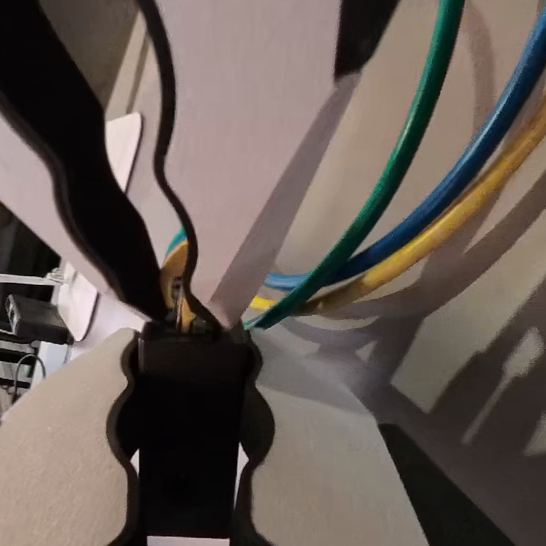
more distant of the surface at (534, 418) / the surface at (536, 152)	surface at (536, 152)
more distant of the surface at (334, 343) / the surface at (443, 68)	surface at (334, 343)
more distant of the surface at (347, 170) / the surface at (371, 335)	surface at (347, 170)
the surface at (477, 35) depth (millimetres)	186
